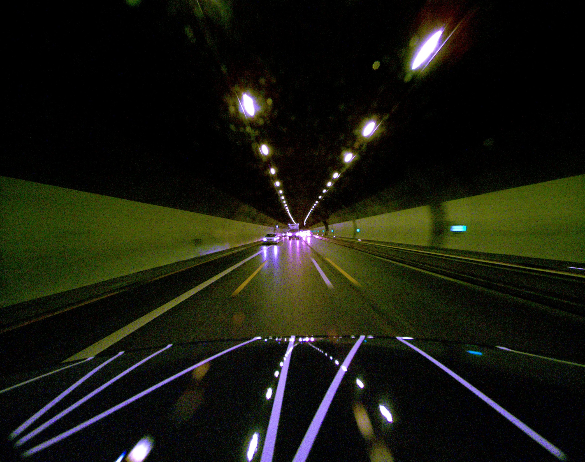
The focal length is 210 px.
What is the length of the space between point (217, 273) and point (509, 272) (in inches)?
429

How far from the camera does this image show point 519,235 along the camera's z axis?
9.12 metres

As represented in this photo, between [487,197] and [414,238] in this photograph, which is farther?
[414,238]

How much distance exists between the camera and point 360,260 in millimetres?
11318

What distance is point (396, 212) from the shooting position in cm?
1960

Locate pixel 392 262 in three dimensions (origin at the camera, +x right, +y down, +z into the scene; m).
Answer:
(4.67, 1.40, 9.74)

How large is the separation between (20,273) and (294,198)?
35.9 metres

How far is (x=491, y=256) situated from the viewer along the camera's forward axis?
400 inches

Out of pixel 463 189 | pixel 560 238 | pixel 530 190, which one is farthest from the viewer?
pixel 463 189

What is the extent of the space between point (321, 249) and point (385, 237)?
860 centimetres

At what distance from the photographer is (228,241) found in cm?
2070

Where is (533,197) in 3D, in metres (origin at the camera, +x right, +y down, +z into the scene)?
(9.86, -1.47, 8.45)

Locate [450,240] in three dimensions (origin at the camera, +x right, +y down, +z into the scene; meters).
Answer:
(10.00, 0.44, 13.13)

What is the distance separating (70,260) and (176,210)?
18.5ft

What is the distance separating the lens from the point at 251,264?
1090 centimetres

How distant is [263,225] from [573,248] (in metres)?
38.7

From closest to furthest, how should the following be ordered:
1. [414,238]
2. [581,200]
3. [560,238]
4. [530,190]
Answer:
1. [581,200]
2. [560,238]
3. [530,190]
4. [414,238]

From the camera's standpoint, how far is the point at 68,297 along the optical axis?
575 cm

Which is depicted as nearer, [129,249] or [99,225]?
[99,225]

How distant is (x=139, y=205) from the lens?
874 cm

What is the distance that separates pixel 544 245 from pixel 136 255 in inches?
657

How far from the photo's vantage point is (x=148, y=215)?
9438 millimetres

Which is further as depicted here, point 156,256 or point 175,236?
point 175,236
